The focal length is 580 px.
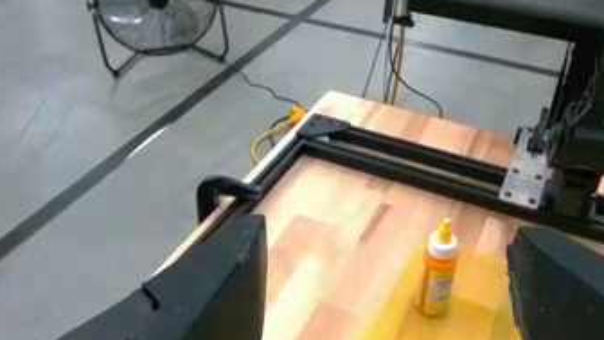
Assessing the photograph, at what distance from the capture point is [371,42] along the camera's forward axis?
10.116 ft

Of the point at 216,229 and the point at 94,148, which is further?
the point at 94,148

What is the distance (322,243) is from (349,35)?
2.614 metres

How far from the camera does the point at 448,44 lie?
299.9 centimetres

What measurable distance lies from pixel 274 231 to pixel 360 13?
287.9cm

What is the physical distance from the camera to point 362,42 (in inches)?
121.40

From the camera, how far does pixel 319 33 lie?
3.167 meters

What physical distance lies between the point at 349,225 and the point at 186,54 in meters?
2.428

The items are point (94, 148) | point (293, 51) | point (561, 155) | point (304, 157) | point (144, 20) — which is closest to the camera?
point (561, 155)

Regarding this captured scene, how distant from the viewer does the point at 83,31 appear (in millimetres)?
3196

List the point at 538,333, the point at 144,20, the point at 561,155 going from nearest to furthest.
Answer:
the point at 538,333 → the point at 561,155 → the point at 144,20

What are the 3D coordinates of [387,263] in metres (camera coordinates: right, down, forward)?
(0.099, 0.107, 0.673)

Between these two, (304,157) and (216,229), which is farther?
(304,157)

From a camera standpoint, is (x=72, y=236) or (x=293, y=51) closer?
(x=72, y=236)

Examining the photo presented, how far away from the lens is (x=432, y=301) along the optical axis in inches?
23.48

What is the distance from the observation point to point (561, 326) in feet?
0.279

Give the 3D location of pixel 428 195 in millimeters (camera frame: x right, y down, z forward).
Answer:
(169, 33, 765)

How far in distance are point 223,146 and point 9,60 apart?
53.21 inches

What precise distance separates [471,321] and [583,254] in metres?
0.553

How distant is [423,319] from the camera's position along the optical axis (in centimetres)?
60.9

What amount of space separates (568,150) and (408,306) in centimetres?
24.9

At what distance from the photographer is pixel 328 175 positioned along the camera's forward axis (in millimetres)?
803

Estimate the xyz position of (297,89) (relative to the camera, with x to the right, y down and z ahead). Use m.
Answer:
(-0.017, -0.377, 2.703)
